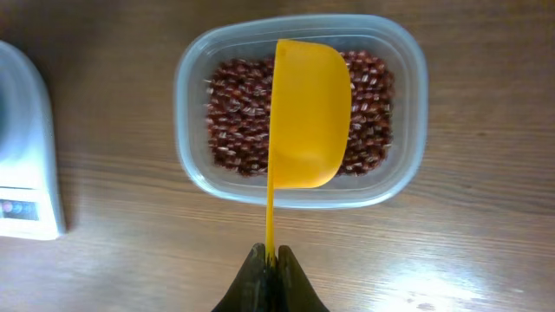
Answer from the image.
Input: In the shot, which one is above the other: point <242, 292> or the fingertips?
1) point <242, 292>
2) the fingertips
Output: 2
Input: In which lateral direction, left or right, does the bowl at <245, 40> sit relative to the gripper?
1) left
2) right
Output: 1
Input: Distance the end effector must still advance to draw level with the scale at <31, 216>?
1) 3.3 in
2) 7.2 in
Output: 2
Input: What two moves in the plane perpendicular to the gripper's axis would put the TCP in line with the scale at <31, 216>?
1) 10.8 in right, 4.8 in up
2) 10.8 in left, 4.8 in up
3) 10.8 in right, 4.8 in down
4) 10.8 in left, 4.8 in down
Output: 4
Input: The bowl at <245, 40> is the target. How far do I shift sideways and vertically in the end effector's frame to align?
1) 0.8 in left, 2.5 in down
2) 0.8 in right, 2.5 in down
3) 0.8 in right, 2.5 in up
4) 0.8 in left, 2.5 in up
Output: 4
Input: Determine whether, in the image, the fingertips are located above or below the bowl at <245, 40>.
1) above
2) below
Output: 2
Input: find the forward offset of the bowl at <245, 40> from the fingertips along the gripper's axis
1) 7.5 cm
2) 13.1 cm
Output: 2
